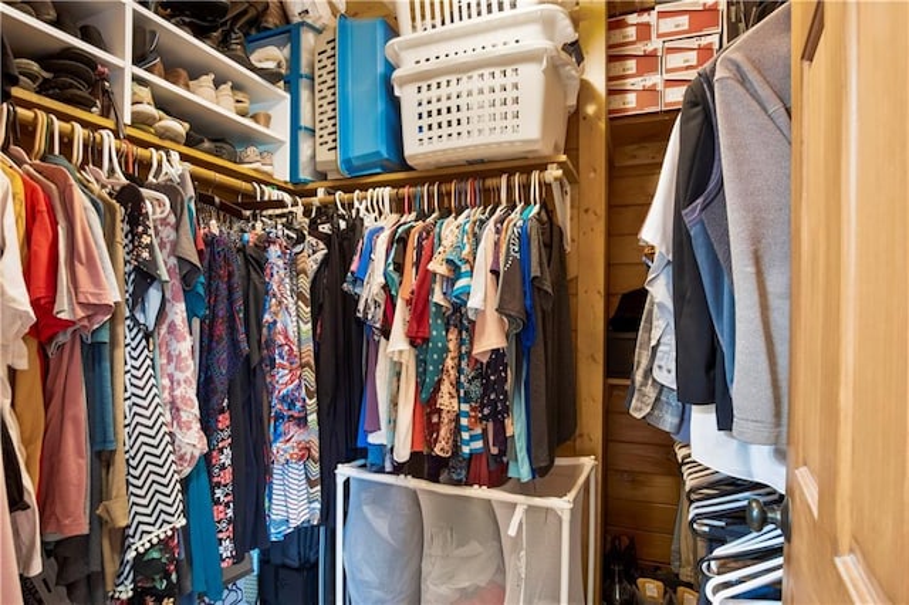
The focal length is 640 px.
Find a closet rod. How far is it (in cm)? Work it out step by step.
Position in the image: (442, 189)
Edges: (303, 200), (561, 175)
Span in the image = √((561 - 303)² + (200 - 175)²) = 259 px
Real span ≈ 93.9 cm
Depth = focal length × real span / span in the image = 640 × 93.9 / 259 = 232.0 cm
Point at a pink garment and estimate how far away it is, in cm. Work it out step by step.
Position in the image: (178, 360)
Edges: (166, 215), (186, 473)
Span in the image = √((186 - 166)² + (473 - 215)²) = 259 px
Real span ≈ 71.8 cm
Depth = focal length × real span / span in the image = 640 × 71.8 / 259 = 177.4 cm
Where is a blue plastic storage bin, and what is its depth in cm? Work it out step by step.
Position in the image: (367, 100)
Edges: (361, 19), (372, 173)
Span in the image = √((372 - 361)² + (173 - 19)²) = 154 px
Real span ≈ 58.2 cm
Depth = focal length × real span / span in the image = 640 × 58.2 / 154 = 241.9 cm
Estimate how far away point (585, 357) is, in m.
2.347
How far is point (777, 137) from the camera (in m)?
1.250
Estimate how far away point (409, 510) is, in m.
2.289
